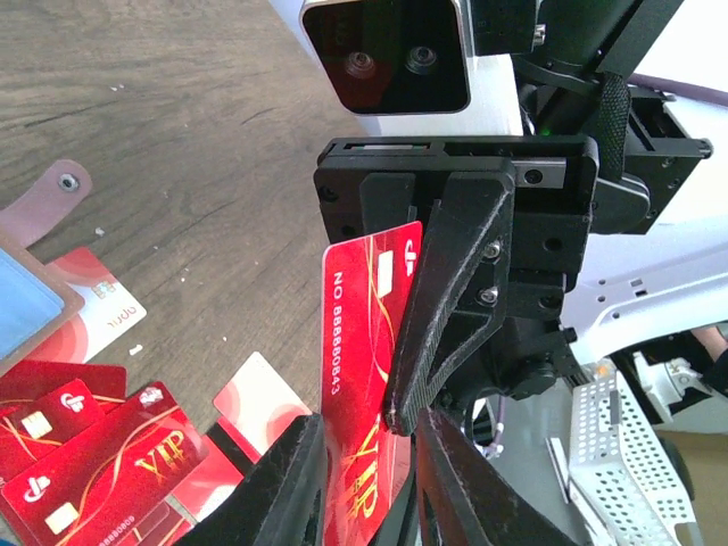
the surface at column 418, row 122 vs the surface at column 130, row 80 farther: the surface at column 130, row 80
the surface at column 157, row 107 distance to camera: 14.0 inches
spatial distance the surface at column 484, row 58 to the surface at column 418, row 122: 1.5 inches
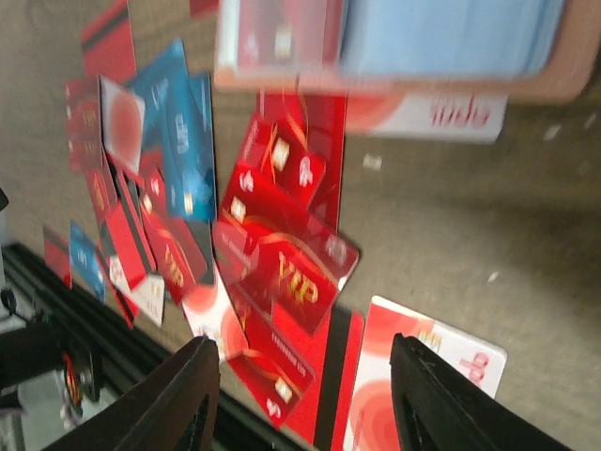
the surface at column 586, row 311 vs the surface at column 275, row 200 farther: the surface at column 275, row 200
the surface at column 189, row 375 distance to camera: 3.0 inches
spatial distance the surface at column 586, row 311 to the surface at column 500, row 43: 3.3 inches
